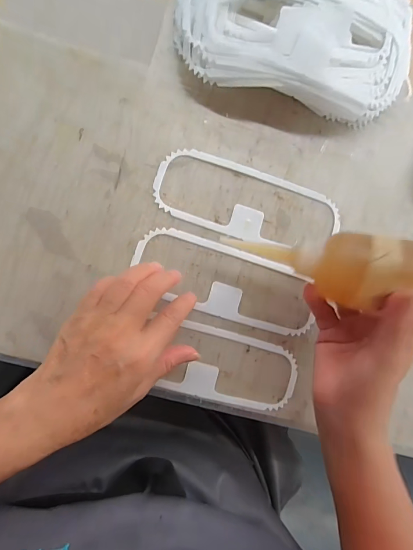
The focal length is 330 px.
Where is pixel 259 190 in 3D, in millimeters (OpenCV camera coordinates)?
(51, -84, 337)

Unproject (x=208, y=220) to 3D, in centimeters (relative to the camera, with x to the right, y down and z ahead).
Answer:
(0.1, -5.2, 32.6)

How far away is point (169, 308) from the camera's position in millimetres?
265

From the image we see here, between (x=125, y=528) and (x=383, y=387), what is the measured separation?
21.3cm

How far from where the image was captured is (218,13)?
0.968ft

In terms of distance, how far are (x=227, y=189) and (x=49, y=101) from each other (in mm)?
181

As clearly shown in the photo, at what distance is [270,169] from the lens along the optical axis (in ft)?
1.116

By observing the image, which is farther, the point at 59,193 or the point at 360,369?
the point at 59,193

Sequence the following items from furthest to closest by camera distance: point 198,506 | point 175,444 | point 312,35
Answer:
point 175,444 > point 312,35 > point 198,506

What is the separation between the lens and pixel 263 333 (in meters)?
0.337

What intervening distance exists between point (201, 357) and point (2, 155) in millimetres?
261

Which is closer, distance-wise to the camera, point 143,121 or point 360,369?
point 360,369

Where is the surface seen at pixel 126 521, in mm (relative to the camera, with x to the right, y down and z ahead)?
(-55, 169, 210)

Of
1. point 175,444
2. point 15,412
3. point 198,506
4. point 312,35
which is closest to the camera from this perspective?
point 15,412

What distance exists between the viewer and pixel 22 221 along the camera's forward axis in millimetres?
287

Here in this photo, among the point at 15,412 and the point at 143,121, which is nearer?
the point at 15,412

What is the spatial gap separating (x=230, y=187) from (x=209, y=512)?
0.924ft

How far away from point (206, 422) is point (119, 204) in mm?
287

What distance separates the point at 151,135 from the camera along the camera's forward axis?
313mm

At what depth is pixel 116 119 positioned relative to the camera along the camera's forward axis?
307mm

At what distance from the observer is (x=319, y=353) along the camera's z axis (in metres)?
0.320

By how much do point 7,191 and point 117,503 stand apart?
27.1cm

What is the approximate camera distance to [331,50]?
0.993 ft
